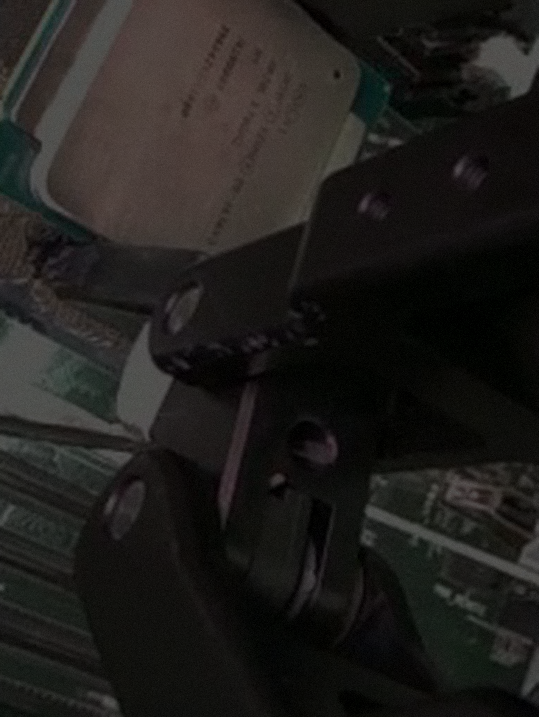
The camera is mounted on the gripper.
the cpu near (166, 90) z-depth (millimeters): 139
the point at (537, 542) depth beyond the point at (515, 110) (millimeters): 101
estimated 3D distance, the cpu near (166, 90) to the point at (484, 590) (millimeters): 140
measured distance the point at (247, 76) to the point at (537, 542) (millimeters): 86
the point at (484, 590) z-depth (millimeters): 237
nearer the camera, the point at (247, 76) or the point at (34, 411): point at (247, 76)
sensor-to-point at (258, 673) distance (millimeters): 86
